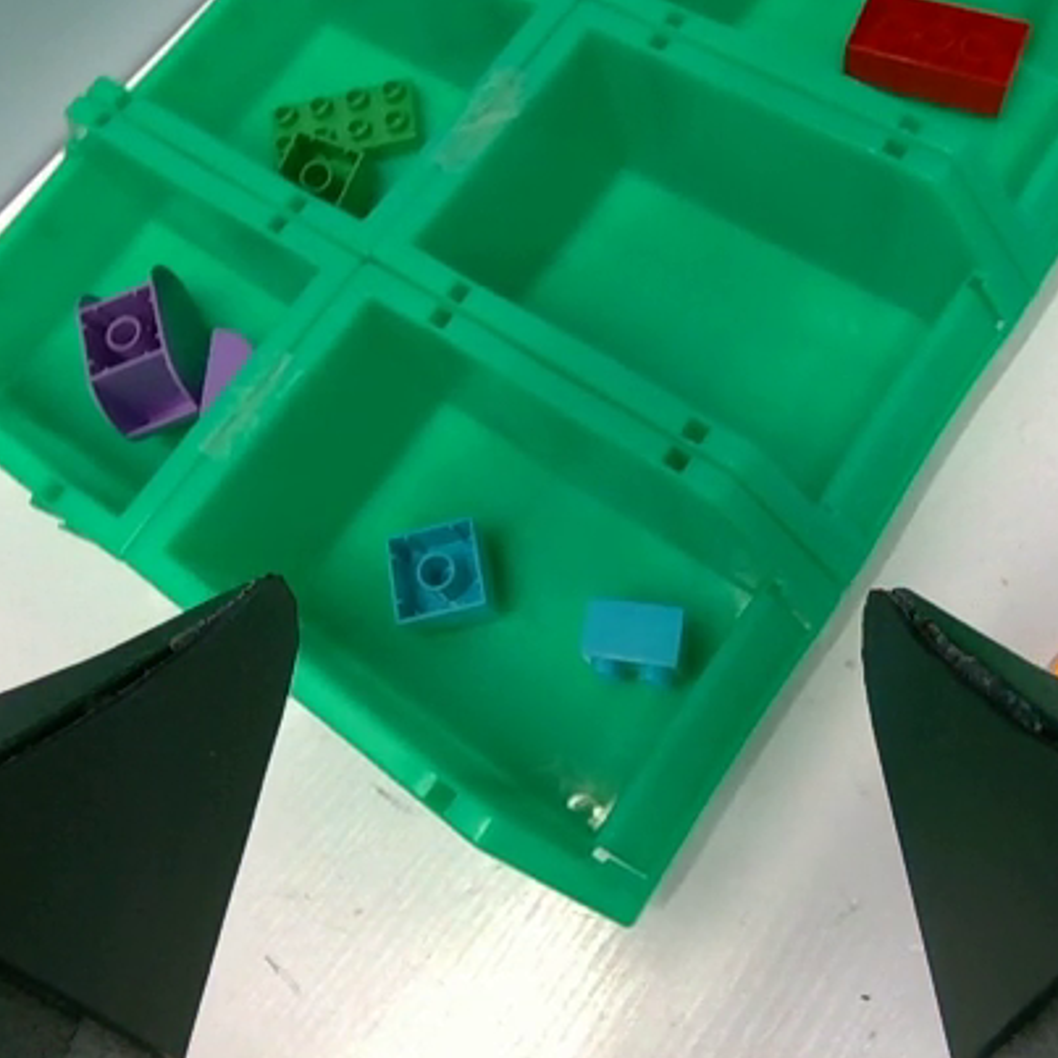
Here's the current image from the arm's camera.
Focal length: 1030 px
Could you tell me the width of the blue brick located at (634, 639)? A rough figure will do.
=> 32 mm
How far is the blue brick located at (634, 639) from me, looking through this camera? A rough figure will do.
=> 322 mm
